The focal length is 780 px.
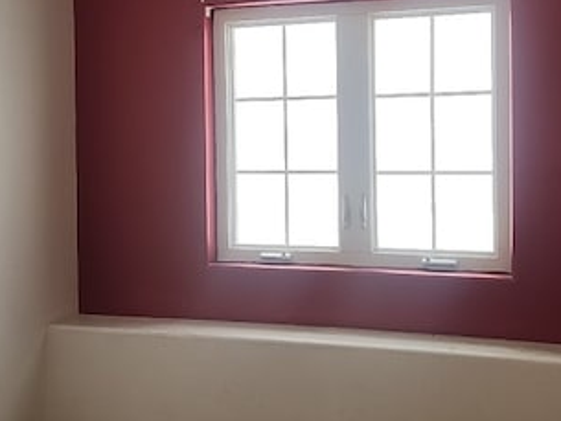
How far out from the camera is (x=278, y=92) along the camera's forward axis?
3246 millimetres

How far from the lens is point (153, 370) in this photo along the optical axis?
10.5 feet

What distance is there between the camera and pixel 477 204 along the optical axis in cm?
299

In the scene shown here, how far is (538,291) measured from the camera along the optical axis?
2847 millimetres

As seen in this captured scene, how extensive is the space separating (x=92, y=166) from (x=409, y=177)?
4.59 ft

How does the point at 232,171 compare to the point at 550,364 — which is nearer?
the point at 550,364

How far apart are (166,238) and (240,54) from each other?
2.79 feet

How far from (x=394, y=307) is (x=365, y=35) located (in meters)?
1.08

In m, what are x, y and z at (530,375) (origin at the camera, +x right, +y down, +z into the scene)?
(0.86, 0.57, 2.68)

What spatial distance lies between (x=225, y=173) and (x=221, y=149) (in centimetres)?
10

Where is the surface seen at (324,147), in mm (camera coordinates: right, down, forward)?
(183, -259, 3188)

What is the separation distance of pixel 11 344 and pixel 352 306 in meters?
1.35

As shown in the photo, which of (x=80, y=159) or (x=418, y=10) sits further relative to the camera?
(x=80, y=159)

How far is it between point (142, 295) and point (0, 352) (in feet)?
1.99

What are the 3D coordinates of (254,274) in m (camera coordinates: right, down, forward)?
(-0.10, 0.26, 3.25)

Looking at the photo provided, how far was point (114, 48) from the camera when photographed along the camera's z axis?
11.2ft

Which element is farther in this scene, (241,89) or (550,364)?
(241,89)

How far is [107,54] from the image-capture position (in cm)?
342

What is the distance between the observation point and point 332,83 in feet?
10.3

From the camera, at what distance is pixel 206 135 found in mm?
3285

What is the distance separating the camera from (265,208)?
3.33 m
